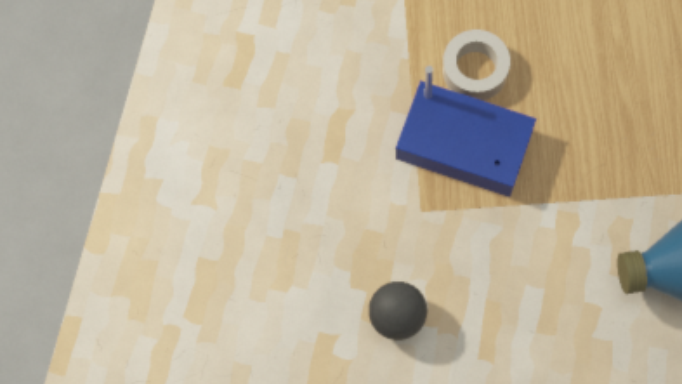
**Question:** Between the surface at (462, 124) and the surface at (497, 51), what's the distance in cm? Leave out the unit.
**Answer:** 6.9

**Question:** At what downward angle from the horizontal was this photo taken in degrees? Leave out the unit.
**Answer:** 72

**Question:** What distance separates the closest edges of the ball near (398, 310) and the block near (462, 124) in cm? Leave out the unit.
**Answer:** 9.3

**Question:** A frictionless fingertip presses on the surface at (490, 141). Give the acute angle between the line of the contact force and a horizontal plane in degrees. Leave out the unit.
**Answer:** 90

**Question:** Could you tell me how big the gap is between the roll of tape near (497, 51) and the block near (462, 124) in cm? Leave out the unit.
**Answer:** 0.7

